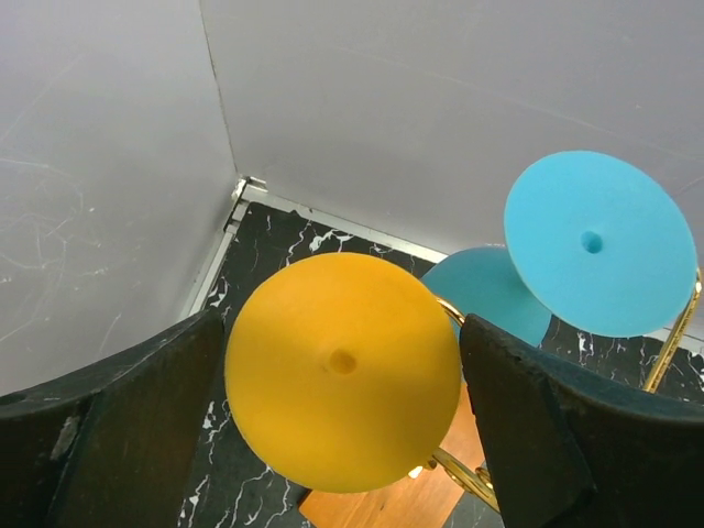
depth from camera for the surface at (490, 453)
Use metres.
0.116 metres
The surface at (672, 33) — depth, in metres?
0.249 metres
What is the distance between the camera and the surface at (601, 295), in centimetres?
15.3 centimetres
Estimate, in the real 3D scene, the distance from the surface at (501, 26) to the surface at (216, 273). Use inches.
14.5 inches
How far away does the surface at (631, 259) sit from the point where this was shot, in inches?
6.2 inches
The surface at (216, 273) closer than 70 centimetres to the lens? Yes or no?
Yes
